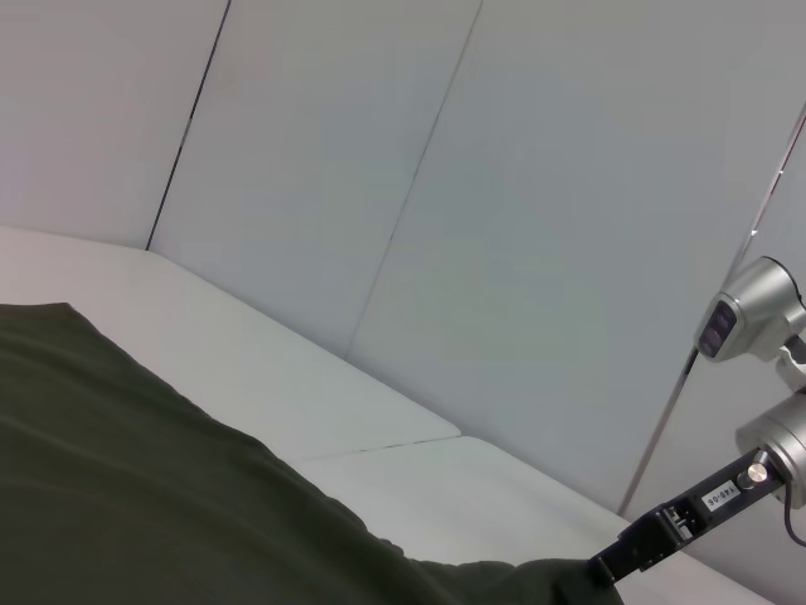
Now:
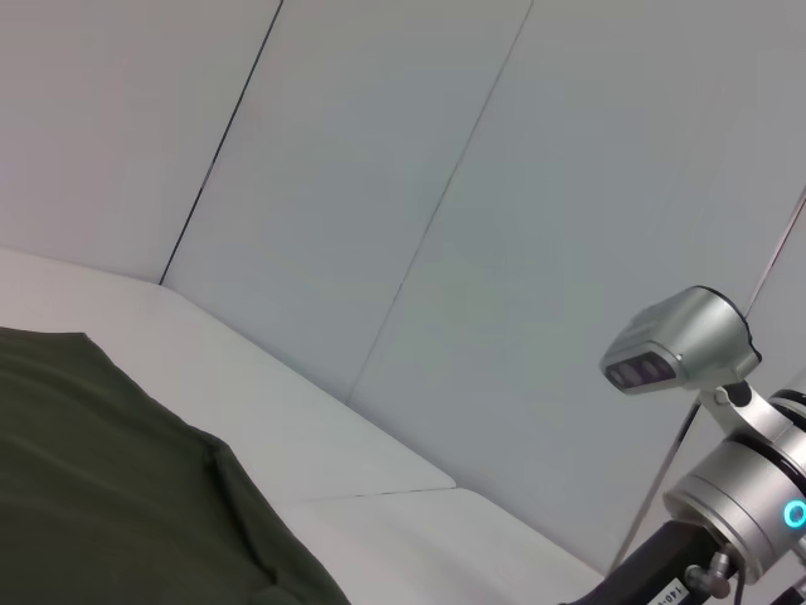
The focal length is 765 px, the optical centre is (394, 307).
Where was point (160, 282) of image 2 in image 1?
[146, 248]
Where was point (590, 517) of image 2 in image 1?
[597, 456]
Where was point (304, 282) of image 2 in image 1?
[293, 238]
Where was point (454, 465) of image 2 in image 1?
[457, 413]
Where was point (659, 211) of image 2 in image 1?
[654, 139]
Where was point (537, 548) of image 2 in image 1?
[545, 491]
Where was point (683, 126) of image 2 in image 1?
[675, 48]
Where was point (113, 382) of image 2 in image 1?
[102, 352]
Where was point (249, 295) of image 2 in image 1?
[239, 255]
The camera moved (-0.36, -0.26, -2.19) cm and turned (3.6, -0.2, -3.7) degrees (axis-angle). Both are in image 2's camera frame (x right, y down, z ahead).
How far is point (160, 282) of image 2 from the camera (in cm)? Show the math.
In image 1: (146, 248)
Lens distortion: small
Corrected for the turn = (146, 248) rotated by (-3.6, 0.2, 3.7) degrees = (153, 280)
Parallax in x = 153 - 160 = -7 px, too small to triangulate
Estimated depth ≈ 114.1 cm
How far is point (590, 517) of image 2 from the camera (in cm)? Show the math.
In image 1: (597, 456)
Lens distortion: small
Corrected for the turn = (597, 456) rotated by (-3.6, 0.2, 3.7) degrees = (591, 520)
Parallax in y = 520 - 517 = 3 px, too small to triangulate
Estimated depth ≈ 81.4 cm
